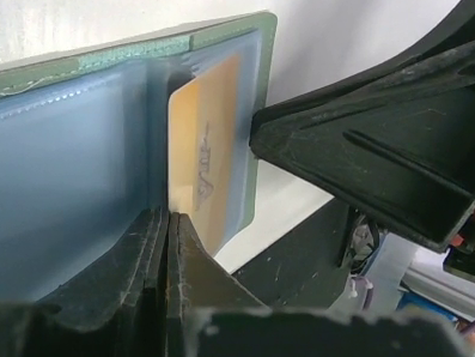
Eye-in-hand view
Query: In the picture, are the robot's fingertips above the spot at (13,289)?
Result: Yes.
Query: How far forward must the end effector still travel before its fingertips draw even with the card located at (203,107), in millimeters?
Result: 35 millimeters or so.
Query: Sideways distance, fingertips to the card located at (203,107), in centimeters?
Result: 1.1 centimeters right.
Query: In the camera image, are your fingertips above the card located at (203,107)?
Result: No.
